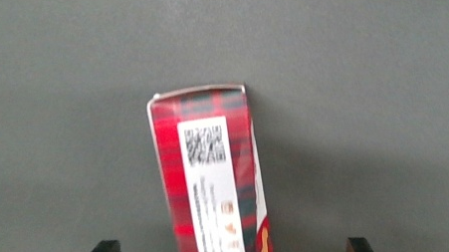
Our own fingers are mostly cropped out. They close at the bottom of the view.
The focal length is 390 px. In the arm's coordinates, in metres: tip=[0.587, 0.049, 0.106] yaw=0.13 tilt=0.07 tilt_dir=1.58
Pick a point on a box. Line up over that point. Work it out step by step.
Box: pixel (200, 125)
Spot straight below the gripper: (231, 241)
Error right in the image ≈ -0.011 m
Error up in the image ≈ 0.051 m
Image right, in the arm's axes = (cos(yaw), sin(yaw)) = (cos(0.13), sin(0.13)) = (0.992, 0.130)
Image up, in the arm's axes = (-sin(yaw), cos(yaw)) = (-0.130, 0.992)
Move = error right * image right + error up * image up = -0.011 * (0.992, 0.130) + 0.051 * (-0.130, 0.992) = (-0.018, 0.049) m
Goal = tip + move = (0.587, 0.049) + (-0.018, 0.049) = (0.569, 0.098) m
Length of the move = sqrt((-0.018)^2 + 0.049^2) = 0.052 m
Already lined up (within 0.02 m)? 0.052 >= 0.02, so no
